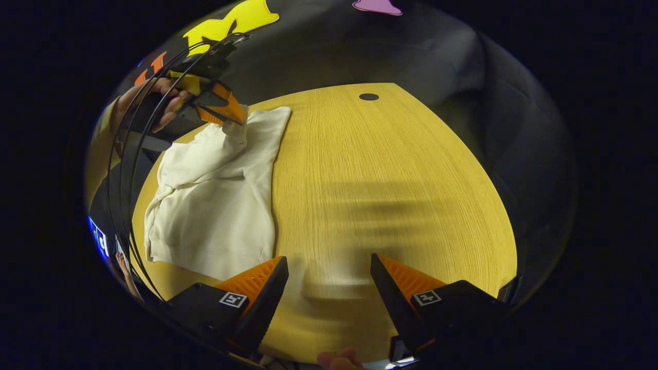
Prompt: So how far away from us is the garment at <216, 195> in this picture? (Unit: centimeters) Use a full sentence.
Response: In camera coordinates, the garment at <216, 195> has a depth of 23.8 cm.

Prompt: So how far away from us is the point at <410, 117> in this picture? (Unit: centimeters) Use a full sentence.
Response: In camera coordinates, the point at <410, 117> has a depth of 31.5 cm.

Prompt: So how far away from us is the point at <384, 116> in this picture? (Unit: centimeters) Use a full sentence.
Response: In camera coordinates, the point at <384, 116> has a depth of 32.4 cm.

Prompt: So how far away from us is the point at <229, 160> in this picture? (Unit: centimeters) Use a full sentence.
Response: In camera coordinates, the point at <229, 160> has a depth of 27.9 cm.

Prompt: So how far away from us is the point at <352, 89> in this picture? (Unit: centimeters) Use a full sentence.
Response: In camera coordinates, the point at <352, 89> has a depth of 44.3 cm.

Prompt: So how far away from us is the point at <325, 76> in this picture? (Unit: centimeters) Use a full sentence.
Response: In camera coordinates, the point at <325, 76> has a depth of 44.2 cm.

